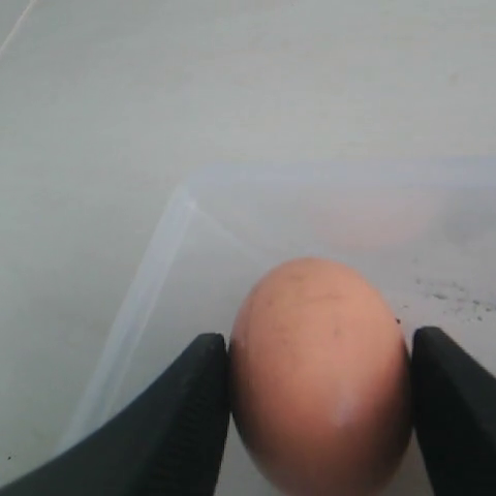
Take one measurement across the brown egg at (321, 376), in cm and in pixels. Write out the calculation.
Real size ≈ 3.7 cm
Endpoints: (232, 381), (407, 373)
Size in pixels = sqrt((407 - 232)^2 + (381 - 373)^2) = 175 px
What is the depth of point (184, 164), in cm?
23.4
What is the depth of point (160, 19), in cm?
31.4
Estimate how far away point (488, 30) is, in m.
0.177
